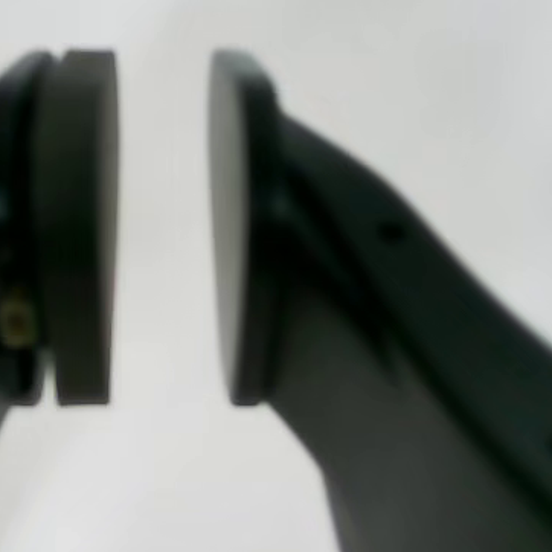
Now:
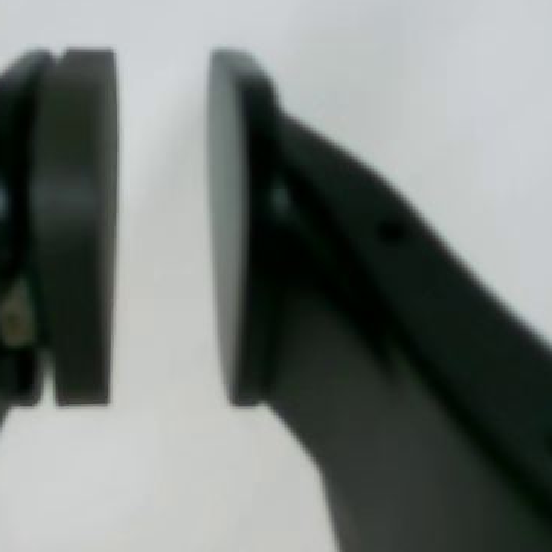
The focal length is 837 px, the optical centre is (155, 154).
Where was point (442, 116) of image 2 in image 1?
out of view
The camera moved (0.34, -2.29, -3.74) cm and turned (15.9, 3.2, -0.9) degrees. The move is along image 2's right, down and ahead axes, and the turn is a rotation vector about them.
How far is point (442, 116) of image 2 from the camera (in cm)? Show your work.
Same point in image 1: out of view, so can't triangulate
Depth ~ 28.3 cm
